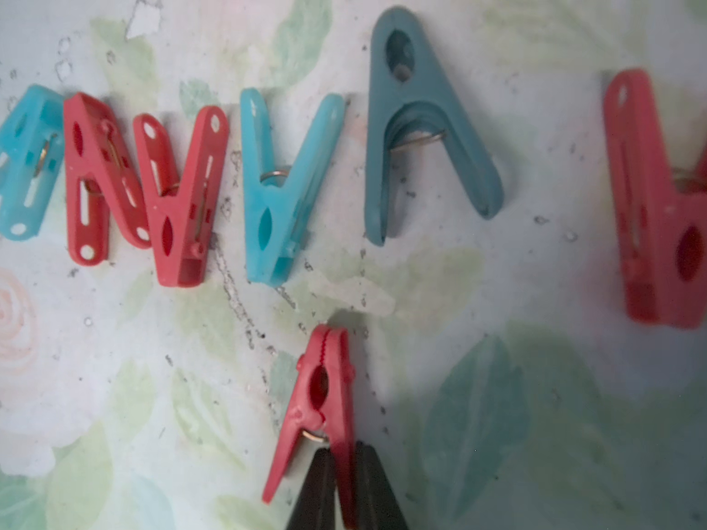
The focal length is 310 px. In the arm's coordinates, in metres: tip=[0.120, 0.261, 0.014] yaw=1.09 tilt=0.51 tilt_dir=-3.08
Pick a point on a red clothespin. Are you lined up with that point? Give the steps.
Red clothespin: at (320, 402)
Where the gripper would land: (343, 448)
Offset right in the picture ≈ -0.005 m
Offset up in the picture ≈ 0.018 m
Picture right, in the arm's axes = (cos(yaw), sin(yaw)) = (cos(1.09), sin(1.09)) = (0.462, 0.887)
Picture up, in the arm's axes = (-sin(yaw), cos(yaw)) = (-0.887, 0.462)
Move = offset right × picture right + offset up × picture up = -0.005 × (0.462, 0.887) + 0.018 × (-0.887, 0.462) = (-0.018, 0.004) m
Goal = tip + move = (0.120, 0.261) + (-0.018, 0.004) = (0.102, 0.265) m
Distance to move = √((-0.018)² + 0.004²) = 0.018 m
Lined up (within 0.02 m)? 0.018 < 0.02, so yes
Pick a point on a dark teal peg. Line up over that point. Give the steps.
Dark teal peg: at (422, 128)
Where the gripper would land: (343, 448)
Offset right in the picture ≈ 0.023 m
Offset up in the picture ≈ 0.091 m
Picture right, in the arm's axes = (cos(yaw), sin(yaw)) = (cos(1.09), sin(1.09)) = (0.462, 0.887)
Picture up, in the arm's axes = (-sin(yaw), cos(yaw)) = (-0.887, 0.462)
Move = offset right × picture right + offset up × picture up = 0.023 × (0.462, 0.887) + 0.091 × (-0.887, 0.462) = (-0.070, 0.062) m
Goal = tip + move = (0.120, 0.261) + (-0.070, 0.062) = (0.050, 0.323) m
Distance to move = √((-0.070)² + 0.062²) = 0.094 m
Lined up to begin with (within 0.02 m)? 0.094 ≥ 0.02, so no
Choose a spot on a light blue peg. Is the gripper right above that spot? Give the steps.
Light blue peg: at (285, 190)
Where the gripper would land: (343, 448)
Offset right in the picture ≈ -0.015 m
Offset up in the picture ≈ 0.076 m
Picture right, in the arm's axes = (cos(yaw), sin(yaw)) = (cos(1.09), sin(1.09)) = (0.462, 0.887)
Picture up, in the arm's axes = (-sin(yaw), cos(yaw)) = (-0.887, 0.462)
Move = offset right × picture right + offset up × picture up = -0.015 × (0.462, 0.887) + 0.076 × (-0.887, 0.462) = (-0.074, 0.022) m
Goal = tip + move = (0.120, 0.261) + (-0.074, 0.022) = (0.046, 0.283) m
Distance to move = √((-0.074)² + 0.022²) = 0.077 m
Lined up (within 0.02 m)? 0.077 ≥ 0.02, so no
